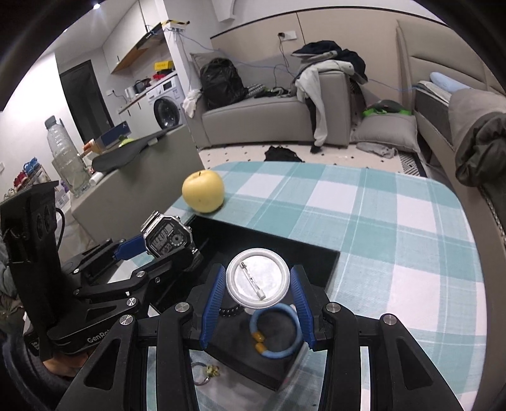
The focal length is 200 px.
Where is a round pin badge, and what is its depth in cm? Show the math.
Pixel: (258, 278)
Edge pixels: (252, 248), (263, 308)
Size in pixels = sqrt((263 - 252)^2 + (308 - 248)^2) = 61 px
Actual size ≈ 4.1 cm
Distance = focal length * actual size / size in pixels = 200 * 4.1 / 61 = 13.4 cm
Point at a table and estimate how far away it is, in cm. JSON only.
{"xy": [395, 221], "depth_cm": 23.5}
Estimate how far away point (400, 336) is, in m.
0.051
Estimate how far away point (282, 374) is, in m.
0.140
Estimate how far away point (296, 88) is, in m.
1.015
